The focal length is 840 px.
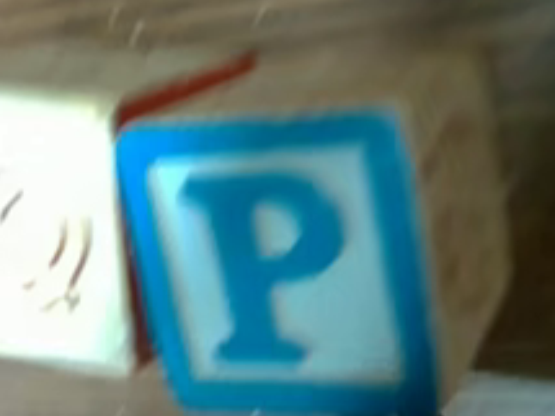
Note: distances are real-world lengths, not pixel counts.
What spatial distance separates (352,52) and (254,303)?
37 mm

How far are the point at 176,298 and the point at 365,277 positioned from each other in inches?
0.78

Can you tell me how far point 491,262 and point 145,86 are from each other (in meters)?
0.042

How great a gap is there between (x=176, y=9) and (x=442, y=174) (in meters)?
0.048

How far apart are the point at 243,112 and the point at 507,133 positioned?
3.6cm

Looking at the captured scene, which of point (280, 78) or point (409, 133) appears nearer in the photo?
point (409, 133)

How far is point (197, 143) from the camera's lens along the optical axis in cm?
7.5

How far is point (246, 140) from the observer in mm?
73

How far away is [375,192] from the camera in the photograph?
0.069 m

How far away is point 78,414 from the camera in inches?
5.51

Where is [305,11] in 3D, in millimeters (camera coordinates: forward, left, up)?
(101, -4, 24)

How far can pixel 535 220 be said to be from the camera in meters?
0.097

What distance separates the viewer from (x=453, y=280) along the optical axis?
7.6 cm

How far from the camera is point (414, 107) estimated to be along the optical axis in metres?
0.069

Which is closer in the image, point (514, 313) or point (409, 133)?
point (409, 133)

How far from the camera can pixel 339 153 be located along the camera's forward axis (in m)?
0.069

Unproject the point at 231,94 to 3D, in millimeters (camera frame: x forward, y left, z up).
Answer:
(85, 4, 12)

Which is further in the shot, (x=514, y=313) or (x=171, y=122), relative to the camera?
(x=514, y=313)

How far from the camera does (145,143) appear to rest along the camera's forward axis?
78 mm

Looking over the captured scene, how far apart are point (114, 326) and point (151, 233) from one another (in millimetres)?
12

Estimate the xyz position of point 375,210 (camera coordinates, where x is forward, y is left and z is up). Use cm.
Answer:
(7.0, -0.8, 0.0)
